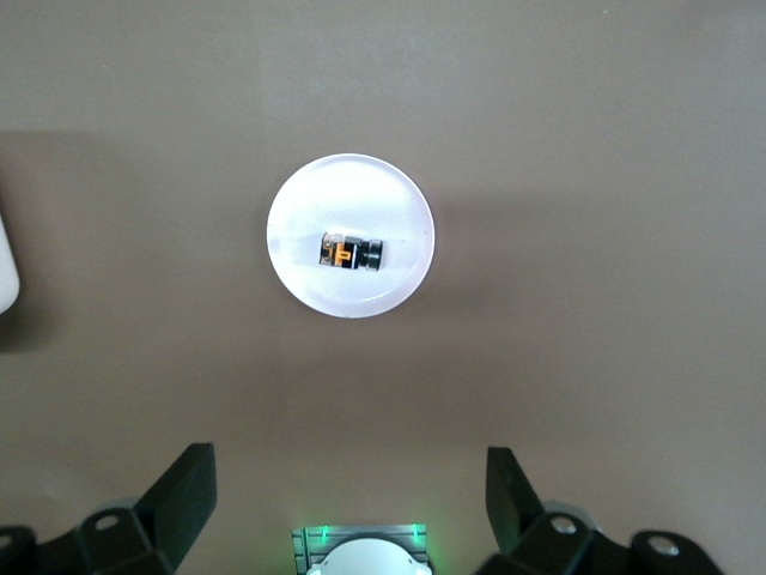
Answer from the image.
the plate @ (352,197) offset from gripper (L/R) - Left: 2.3 centimeters
the plate @ (352,197) range from camera - 51.0 centimeters
